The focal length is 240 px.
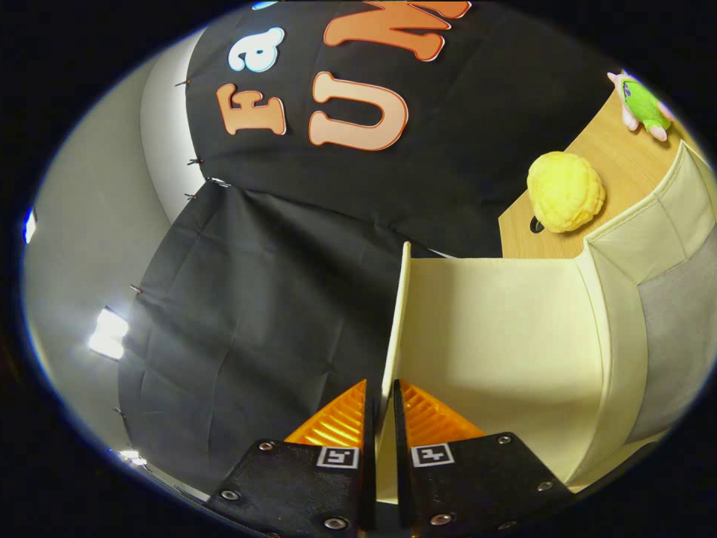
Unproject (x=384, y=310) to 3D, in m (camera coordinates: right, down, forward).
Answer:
(0.086, 0.162, 0.819)

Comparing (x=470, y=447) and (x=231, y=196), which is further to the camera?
(x=231, y=196)

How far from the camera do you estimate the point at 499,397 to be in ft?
0.47

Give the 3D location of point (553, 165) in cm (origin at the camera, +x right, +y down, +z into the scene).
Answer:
(31.8, -20.7, 27.6)

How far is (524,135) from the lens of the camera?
41.8 cm

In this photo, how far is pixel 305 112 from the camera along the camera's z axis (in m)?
0.59

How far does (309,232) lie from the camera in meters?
0.91

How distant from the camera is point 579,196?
0.766 feet

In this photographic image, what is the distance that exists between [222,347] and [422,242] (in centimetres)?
88.4

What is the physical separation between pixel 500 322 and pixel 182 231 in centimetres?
118.4

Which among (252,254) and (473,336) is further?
(252,254)

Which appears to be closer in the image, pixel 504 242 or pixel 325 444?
pixel 325 444

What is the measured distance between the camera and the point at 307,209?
92.9cm

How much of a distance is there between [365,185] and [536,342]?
766 mm

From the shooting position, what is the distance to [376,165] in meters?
0.71

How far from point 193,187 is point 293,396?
51.94 inches

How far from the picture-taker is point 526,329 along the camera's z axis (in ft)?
0.57
